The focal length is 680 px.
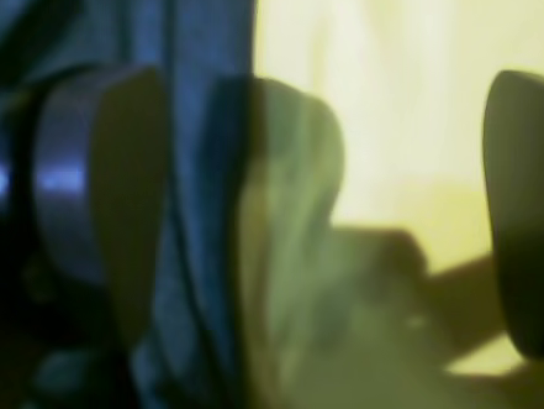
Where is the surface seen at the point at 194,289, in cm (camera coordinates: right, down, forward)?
(-1.6, 1.7, 14.3)

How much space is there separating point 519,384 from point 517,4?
0.077m

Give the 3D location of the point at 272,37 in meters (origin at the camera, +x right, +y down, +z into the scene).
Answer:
(0.000, -0.034, 0.136)

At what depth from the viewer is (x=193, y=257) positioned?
0.467 ft

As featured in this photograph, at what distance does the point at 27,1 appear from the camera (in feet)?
0.462

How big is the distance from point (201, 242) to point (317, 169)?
28 mm

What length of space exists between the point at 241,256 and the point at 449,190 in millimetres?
45

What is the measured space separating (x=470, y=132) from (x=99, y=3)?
0.082 meters

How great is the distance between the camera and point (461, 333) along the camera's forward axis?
0.138m

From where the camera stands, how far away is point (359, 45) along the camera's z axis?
0.440 feet

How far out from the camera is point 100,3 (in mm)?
141

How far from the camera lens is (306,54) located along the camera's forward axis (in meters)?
0.136

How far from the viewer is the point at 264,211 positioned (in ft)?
0.466

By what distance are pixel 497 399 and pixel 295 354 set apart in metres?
0.042

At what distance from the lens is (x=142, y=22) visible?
13.9cm

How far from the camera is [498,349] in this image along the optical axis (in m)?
0.138

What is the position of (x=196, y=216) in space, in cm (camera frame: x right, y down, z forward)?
(-1.5, 0.2, 14.1)
